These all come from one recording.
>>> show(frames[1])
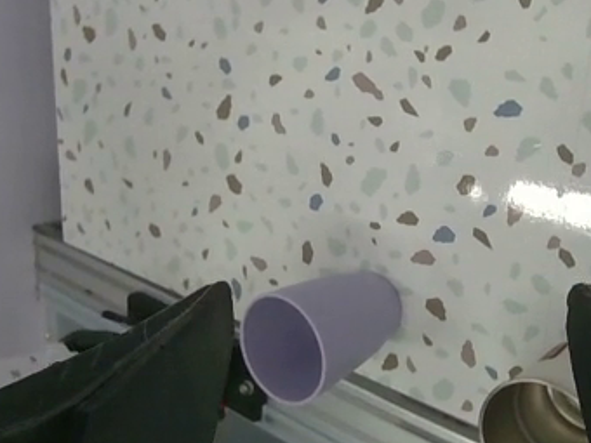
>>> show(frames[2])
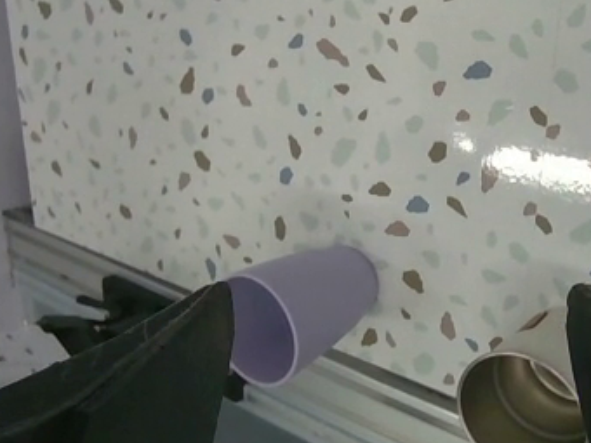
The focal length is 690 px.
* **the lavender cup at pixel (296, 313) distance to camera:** 43cm.
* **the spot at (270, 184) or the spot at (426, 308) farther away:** The spot at (270, 184).
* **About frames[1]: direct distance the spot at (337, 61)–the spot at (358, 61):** 2cm.
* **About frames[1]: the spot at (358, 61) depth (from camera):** 50cm.
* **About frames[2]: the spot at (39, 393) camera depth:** 9cm.
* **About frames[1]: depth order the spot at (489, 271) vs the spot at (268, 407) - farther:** The spot at (268, 407).
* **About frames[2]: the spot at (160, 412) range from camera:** 11cm.
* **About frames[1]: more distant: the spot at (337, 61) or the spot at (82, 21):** The spot at (82, 21).
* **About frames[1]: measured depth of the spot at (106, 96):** 73cm.
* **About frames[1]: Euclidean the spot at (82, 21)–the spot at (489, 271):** 50cm.
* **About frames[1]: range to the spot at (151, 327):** 12cm.
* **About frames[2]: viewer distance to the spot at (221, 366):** 15cm.
